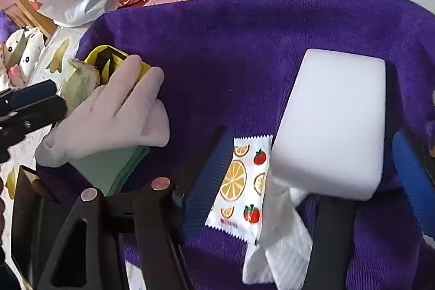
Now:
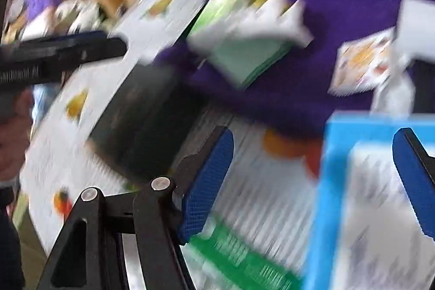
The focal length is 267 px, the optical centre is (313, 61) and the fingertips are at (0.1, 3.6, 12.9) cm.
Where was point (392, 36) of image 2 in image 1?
[273, 146]
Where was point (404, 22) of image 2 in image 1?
[294, 113]
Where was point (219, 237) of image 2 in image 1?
out of view
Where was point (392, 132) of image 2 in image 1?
out of view
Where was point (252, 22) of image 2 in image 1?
[82, 133]
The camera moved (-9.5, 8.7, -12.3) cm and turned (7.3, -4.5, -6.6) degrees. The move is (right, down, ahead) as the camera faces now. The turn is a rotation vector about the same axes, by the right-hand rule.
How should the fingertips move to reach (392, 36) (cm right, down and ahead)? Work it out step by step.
In image 1: (273, 146)
Lens distortion: small
Corrected for the turn = (273, 146) rotated by (-7.3, 4.5, 6.6) degrees = (281, 180)
Parallax in y = 180 − 36 = 144 px
Pixels from centre = 180 − 61 = 119 px
Depth = (focal length × move down − pixels from centre × move ahead) / parallax = (267 × 8.7 − 119 × (-12.3)) / 144 = (2322.9 − (-1463.7)) / 144 = 3786.6 / 144 = 26.3 cm
Right of the camera ≈ 8.0 cm
Down from the camera ≈ -2.5 cm
Offset = (right, down, depth) − fingertips = (8.0, -2.5, 26.3) − (0.1, 3.6, 12.9) = (7.9, -6.1, 13.4) cm
Between the fingers? no
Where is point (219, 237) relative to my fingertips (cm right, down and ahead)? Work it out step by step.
In image 1: out of view, so can't triangulate
Depth ≈ 17.9 cm
Right of the camera ≈ -7.9 cm
Down from the camera ≈ 14.9 cm
Offset = (right, down, depth) − fingertips = (-7.9, 14.9, 17.9) − (0.1, 3.6, 12.9) = (-8.0, 11.3, 5.0) cm
Between the fingers? no
